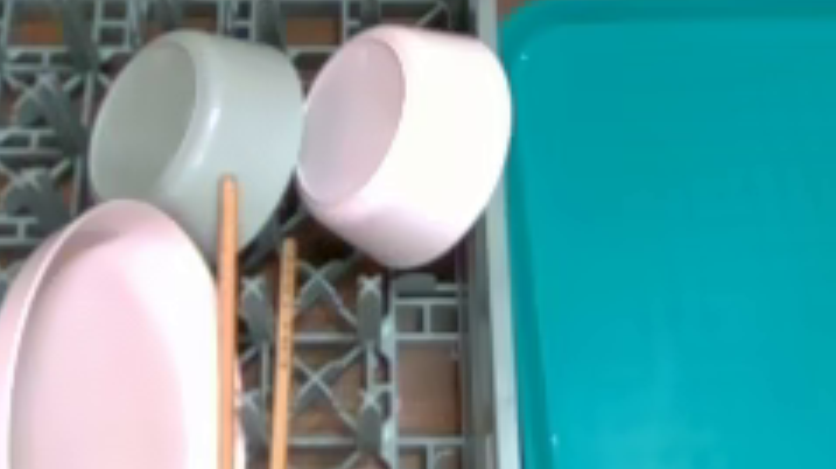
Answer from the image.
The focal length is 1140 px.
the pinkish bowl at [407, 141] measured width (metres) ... 0.097
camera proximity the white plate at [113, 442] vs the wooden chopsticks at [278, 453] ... white plate
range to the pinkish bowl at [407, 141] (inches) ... 19.6
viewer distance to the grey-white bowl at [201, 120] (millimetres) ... 500
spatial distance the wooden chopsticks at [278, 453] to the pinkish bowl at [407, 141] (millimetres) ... 156
